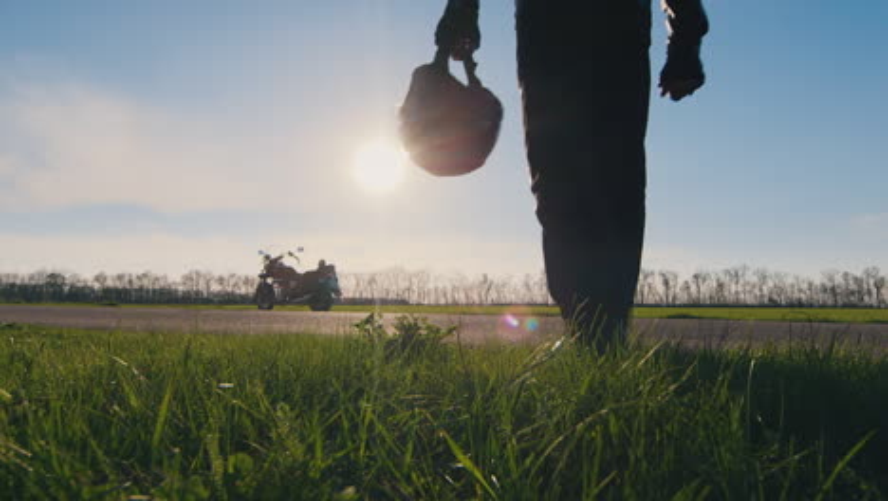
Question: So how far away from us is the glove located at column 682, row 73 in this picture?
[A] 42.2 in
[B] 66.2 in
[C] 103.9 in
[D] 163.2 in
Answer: B

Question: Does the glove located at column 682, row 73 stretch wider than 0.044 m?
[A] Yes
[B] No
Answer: A

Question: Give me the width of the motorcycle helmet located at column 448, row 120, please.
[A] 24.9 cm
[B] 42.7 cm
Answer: A

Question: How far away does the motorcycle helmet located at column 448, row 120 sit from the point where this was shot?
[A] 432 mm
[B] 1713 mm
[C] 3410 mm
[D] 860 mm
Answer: B

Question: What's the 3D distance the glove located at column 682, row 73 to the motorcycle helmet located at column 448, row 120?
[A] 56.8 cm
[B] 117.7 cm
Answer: A

